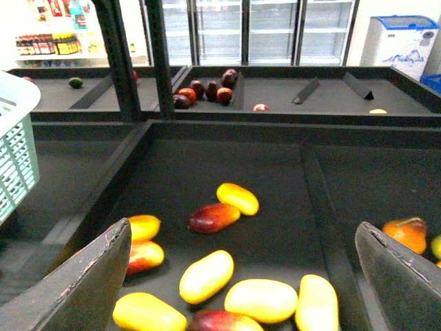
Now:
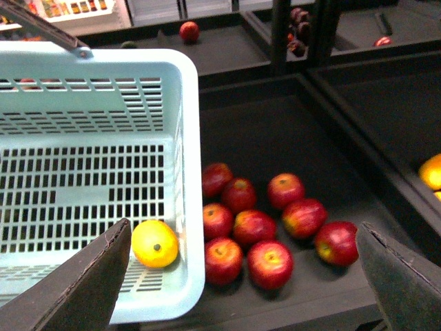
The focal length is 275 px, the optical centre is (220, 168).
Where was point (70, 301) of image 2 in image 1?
on the gripper
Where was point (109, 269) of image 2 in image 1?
on the gripper
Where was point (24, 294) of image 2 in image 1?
on the gripper
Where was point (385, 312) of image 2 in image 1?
on the gripper
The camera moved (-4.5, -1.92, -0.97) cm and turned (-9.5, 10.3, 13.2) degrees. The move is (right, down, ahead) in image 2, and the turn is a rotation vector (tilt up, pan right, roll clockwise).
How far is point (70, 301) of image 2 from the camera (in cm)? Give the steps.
Same point in image 1: it moves with the camera, so can't triangulate
Estimated depth ≈ 6.6 cm
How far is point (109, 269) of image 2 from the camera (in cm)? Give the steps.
Same point in image 1: it moves with the camera, so can't triangulate
Estimated depth ≈ 8.3 cm
